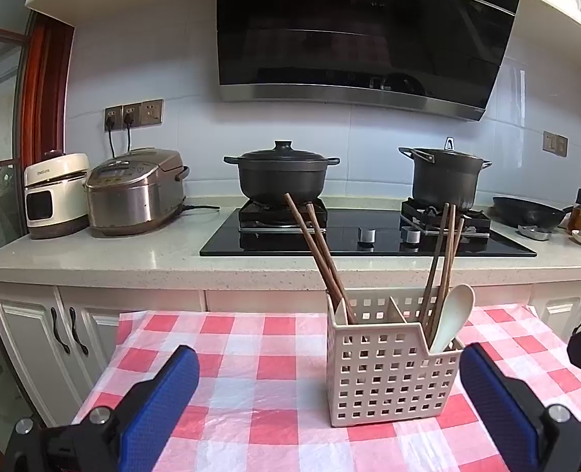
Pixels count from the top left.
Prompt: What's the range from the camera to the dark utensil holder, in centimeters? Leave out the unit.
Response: Not visible

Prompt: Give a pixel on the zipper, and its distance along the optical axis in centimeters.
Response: Can't see any zipper

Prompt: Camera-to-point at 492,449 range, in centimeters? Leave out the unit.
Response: 24.5

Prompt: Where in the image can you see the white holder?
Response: 385,376

